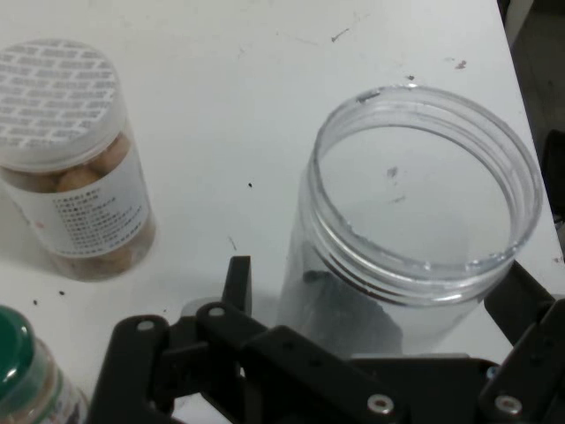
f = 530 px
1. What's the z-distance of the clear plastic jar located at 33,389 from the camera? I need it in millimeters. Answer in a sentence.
Along the camera's viewing axis, the clear plastic jar located at 33,389 is 196 millimetres out.
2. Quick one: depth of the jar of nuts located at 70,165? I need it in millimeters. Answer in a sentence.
The camera is separated from the jar of nuts located at 70,165 by 225 millimetres.
